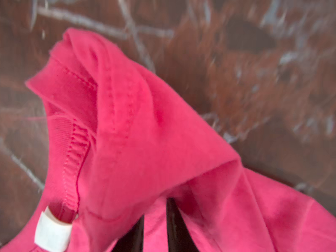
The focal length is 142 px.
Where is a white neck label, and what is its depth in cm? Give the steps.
Location: (53, 231)
Endpoints: (37, 224), (69, 237)
Span in the image = sqrt((69 - 37)**2 + (237 - 224)**2) = 35 px
Actual span ~ 2.5 cm
Distance from the camera = focal length * actual span / span in the image = 142 * 2.5 / 35 = 10.1 cm
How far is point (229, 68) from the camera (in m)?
0.075
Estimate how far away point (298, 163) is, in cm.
8.5
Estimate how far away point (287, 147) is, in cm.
8.3
